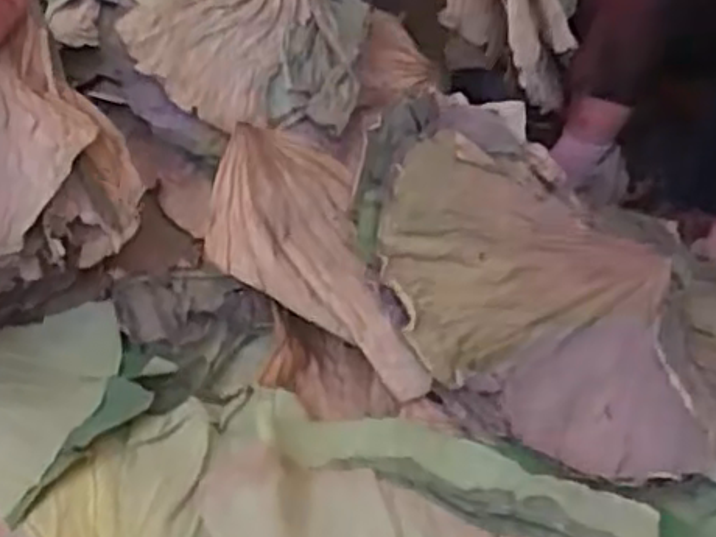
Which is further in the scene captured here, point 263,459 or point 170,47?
point 170,47

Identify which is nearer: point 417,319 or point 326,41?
point 417,319

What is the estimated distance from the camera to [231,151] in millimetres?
907

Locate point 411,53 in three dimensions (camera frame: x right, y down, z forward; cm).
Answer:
(6.8, -27.9, 124.1)

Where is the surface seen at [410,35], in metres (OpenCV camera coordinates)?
(0.069, -0.317, 1.297)

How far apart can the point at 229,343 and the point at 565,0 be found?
63.8 centimetres

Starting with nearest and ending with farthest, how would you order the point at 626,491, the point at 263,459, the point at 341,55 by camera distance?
the point at 263,459 < the point at 626,491 < the point at 341,55

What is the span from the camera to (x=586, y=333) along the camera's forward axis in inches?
37.28

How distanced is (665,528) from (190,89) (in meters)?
0.61

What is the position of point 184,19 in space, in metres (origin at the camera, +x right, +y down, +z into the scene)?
(-0.193, -0.278, 1.036)

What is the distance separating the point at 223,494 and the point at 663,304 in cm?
51.8

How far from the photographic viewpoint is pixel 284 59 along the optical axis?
3.416 feet

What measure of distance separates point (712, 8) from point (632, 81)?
0.15 metres

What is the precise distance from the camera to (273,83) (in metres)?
1.01

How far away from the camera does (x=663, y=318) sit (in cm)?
102.5

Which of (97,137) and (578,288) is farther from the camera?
(578,288)

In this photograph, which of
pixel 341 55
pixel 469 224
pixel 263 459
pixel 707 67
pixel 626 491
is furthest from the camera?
pixel 707 67

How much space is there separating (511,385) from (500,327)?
6.3 centimetres

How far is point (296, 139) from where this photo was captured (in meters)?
0.99

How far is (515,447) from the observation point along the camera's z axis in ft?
2.91

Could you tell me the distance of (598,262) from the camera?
104.4 centimetres

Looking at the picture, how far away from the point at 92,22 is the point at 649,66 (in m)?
0.72

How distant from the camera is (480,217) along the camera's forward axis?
1.00 meters
